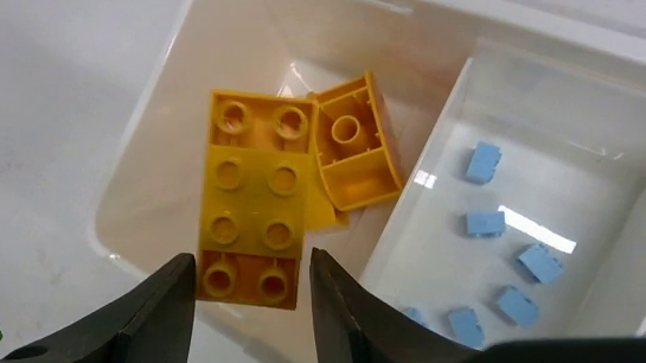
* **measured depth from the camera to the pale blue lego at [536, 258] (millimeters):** 201
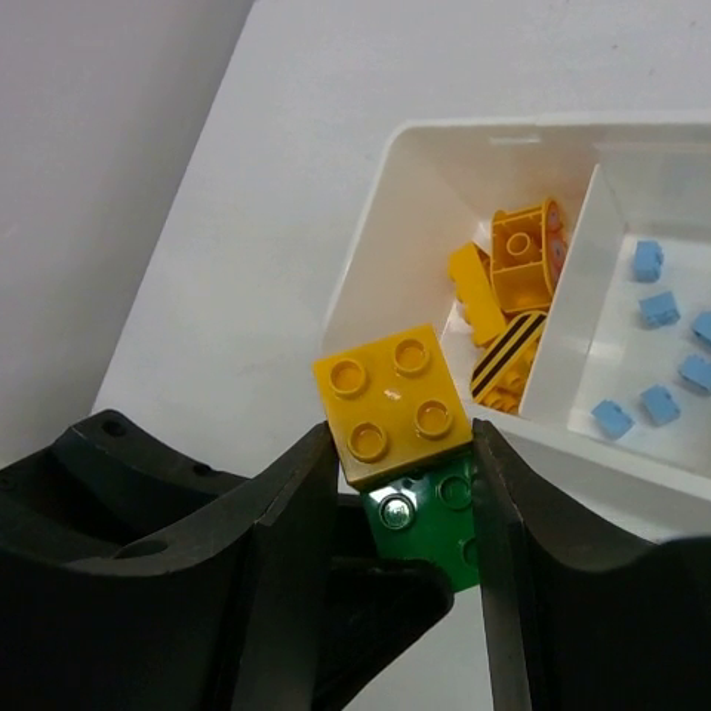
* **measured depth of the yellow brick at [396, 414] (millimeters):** 137
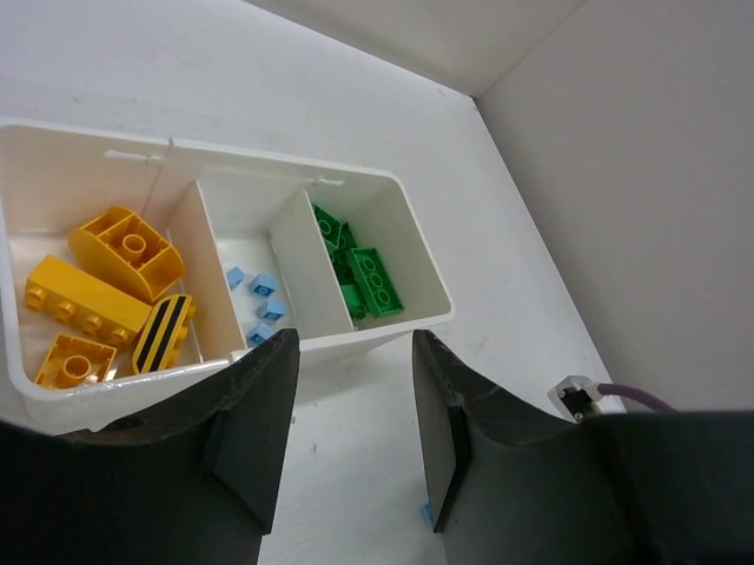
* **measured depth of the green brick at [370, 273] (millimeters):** 408
